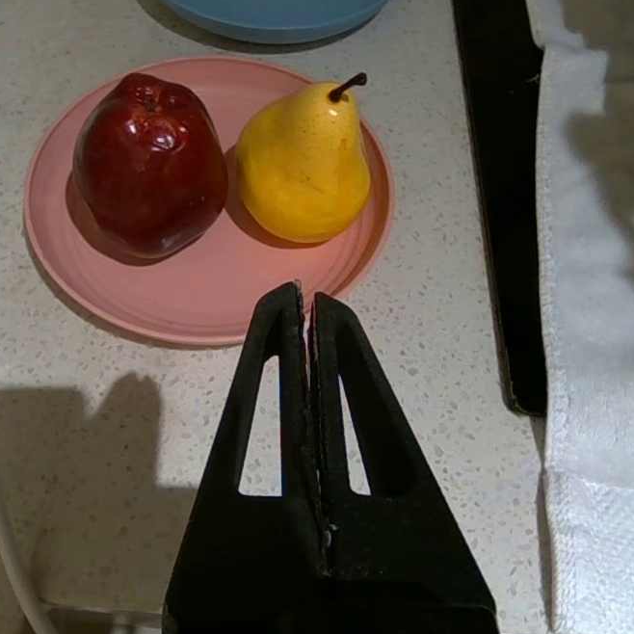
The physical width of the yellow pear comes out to 6.4 cm.
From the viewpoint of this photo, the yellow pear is 29.2 cm away.
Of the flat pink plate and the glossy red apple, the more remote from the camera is the flat pink plate.
